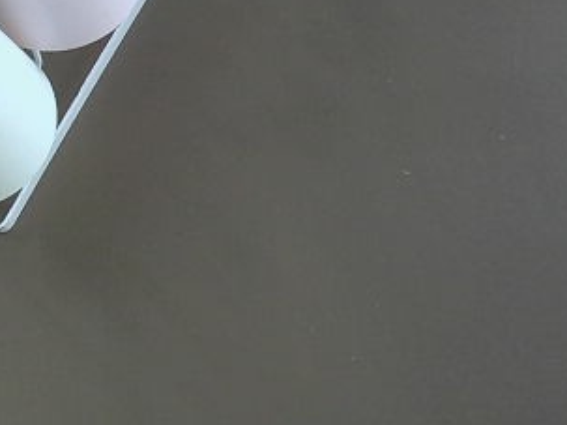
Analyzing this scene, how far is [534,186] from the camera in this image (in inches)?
17.84

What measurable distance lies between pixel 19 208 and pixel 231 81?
12.6 centimetres

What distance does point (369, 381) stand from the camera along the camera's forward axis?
430mm

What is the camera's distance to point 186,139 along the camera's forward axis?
17.33 inches

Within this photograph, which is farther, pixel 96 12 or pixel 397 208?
pixel 397 208

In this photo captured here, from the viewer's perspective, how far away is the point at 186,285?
42.9cm

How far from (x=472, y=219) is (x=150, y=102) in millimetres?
172

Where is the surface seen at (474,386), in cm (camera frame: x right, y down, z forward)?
(9.0, 8.3, 43.5)

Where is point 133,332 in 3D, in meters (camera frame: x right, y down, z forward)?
(-0.073, 0.059, 0.423)

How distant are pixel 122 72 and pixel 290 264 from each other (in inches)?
5.16

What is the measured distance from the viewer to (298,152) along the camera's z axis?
0.444 meters

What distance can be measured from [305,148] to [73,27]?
147mm

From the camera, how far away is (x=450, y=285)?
44.1 centimetres

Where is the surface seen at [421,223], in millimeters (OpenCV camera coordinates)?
(68, 5, 445)

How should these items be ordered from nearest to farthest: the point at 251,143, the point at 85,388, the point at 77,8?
the point at 77,8 → the point at 85,388 → the point at 251,143

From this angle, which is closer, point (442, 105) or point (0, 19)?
point (0, 19)

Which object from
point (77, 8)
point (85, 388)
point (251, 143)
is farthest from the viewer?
point (251, 143)

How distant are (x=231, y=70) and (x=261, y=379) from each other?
156 mm

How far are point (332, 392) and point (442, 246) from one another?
9.0cm

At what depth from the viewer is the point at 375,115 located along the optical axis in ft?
1.480

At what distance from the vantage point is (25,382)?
0.414 m

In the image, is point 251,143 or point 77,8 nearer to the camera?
point 77,8

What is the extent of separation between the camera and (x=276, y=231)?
0.437 m
